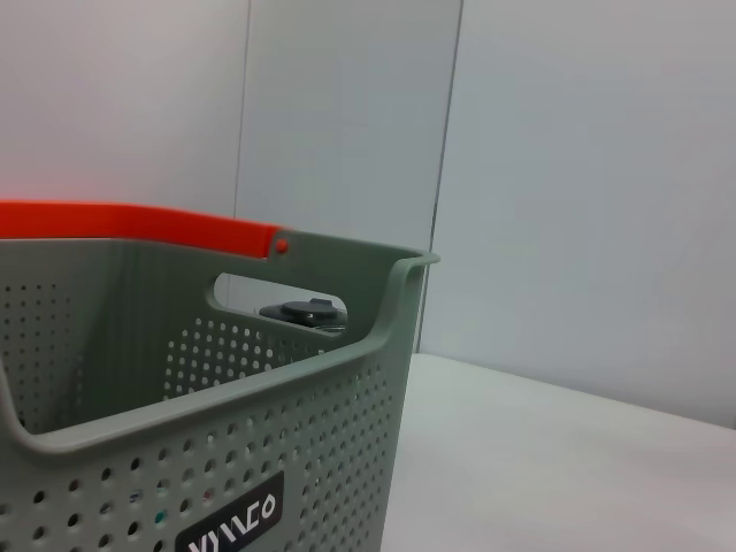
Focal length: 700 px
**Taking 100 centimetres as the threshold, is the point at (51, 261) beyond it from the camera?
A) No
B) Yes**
A

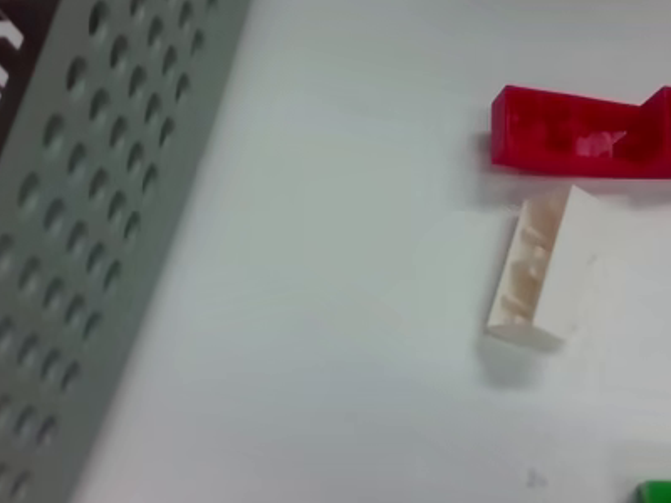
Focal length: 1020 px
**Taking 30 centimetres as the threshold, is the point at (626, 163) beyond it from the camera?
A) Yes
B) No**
B

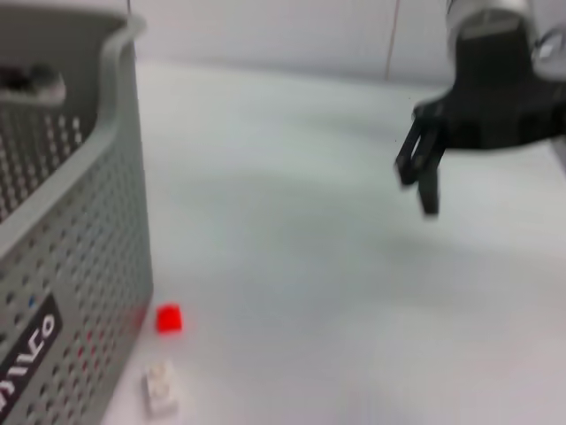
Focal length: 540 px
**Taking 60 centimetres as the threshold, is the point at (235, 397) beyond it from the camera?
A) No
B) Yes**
A

